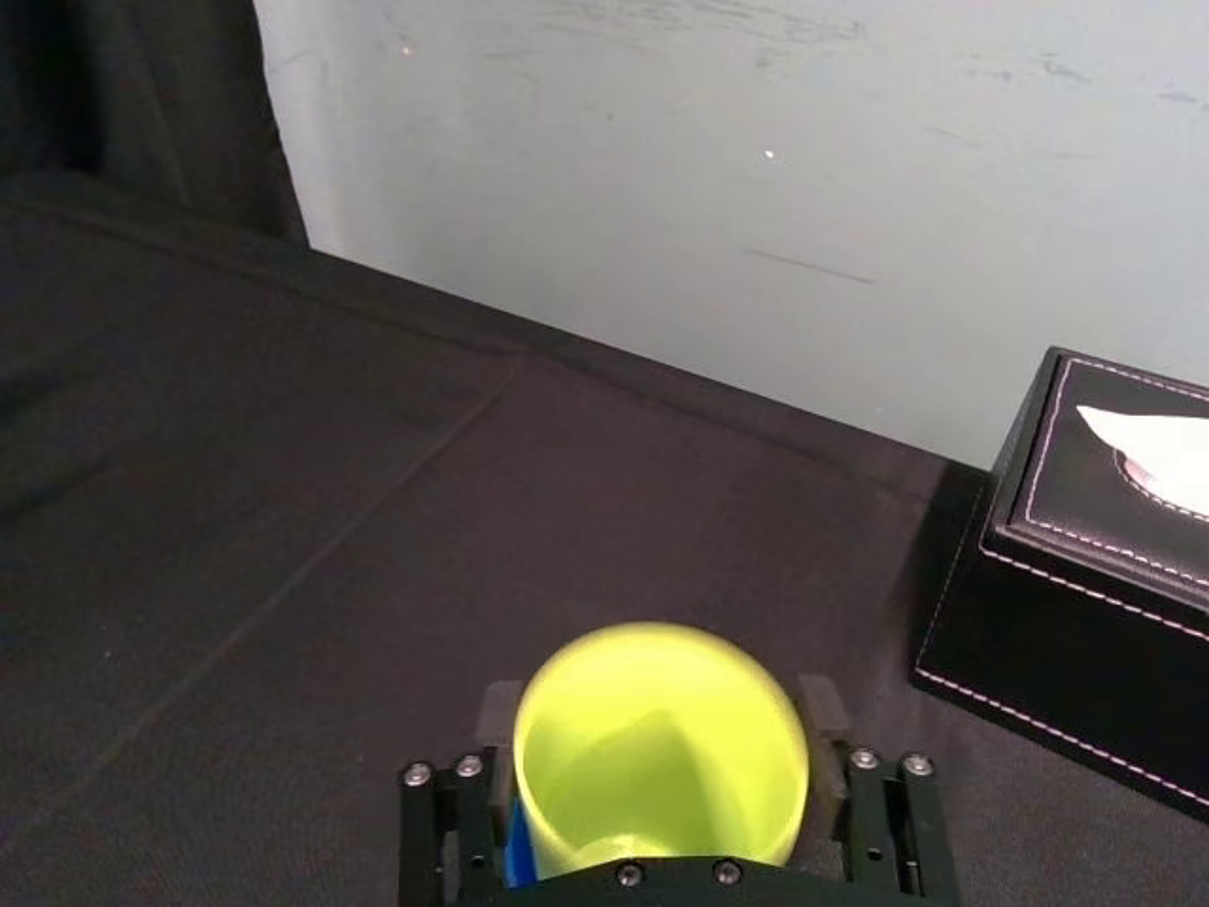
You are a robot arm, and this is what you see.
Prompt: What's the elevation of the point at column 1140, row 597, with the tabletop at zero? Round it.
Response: 4 inches

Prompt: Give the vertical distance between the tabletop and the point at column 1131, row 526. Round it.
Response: 4 inches

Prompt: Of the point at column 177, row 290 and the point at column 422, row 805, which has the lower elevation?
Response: The point at column 177, row 290

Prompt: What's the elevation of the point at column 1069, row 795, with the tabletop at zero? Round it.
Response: 0 inches

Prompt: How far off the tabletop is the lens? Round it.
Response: 11 inches

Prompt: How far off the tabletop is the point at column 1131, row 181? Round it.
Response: 3 inches

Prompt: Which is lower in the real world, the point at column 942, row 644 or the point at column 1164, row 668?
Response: The point at column 942, row 644

